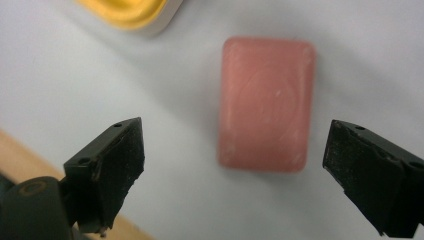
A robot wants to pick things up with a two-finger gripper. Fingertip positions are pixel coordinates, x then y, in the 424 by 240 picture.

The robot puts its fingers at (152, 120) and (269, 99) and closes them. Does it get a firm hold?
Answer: No

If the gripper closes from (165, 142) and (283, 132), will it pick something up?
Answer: No

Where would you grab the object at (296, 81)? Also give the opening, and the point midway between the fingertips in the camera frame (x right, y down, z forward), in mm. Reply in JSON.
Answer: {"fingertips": [[204, 103], [317, 108]], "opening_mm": 74, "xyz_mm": [32, -9, 145]}

